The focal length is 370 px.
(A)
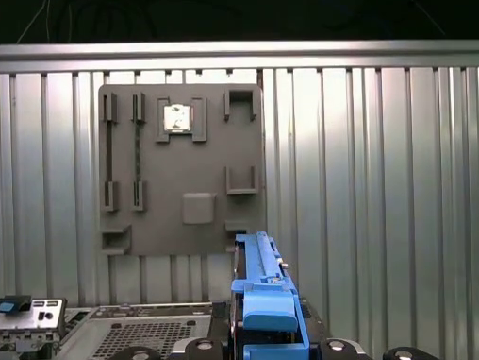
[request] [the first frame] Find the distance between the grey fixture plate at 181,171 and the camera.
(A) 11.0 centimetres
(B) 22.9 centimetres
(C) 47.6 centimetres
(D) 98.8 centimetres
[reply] (C)
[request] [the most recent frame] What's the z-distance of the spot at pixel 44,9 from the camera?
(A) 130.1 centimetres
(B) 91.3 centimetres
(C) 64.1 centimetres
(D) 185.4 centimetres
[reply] (A)
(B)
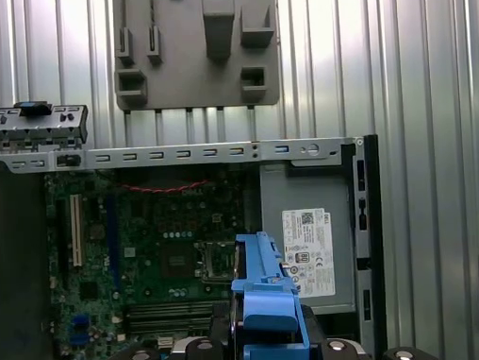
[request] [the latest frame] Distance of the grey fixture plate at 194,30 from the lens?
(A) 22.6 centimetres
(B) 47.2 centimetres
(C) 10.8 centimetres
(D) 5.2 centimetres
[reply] (B)
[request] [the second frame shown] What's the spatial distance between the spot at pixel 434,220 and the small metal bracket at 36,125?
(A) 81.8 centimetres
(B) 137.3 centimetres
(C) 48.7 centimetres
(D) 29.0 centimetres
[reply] (C)
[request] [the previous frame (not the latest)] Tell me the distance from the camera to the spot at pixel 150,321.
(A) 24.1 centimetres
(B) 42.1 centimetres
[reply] (B)
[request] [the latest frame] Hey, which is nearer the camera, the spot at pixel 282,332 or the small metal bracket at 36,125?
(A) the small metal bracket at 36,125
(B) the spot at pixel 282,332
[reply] (B)
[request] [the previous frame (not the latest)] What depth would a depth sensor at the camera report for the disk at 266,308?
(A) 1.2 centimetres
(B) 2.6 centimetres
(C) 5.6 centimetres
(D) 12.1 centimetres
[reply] (D)
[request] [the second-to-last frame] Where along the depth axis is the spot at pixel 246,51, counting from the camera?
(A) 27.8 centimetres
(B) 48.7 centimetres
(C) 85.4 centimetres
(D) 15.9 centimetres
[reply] (B)
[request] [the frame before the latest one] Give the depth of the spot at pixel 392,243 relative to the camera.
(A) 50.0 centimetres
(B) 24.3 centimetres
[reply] (A)
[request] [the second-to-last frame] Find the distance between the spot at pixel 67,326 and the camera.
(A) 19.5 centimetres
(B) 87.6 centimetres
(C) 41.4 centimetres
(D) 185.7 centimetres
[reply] (C)
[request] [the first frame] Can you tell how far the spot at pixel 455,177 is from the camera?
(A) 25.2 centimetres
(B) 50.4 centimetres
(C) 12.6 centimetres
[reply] (B)
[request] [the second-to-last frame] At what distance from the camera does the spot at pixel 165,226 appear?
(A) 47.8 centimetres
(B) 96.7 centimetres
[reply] (A)
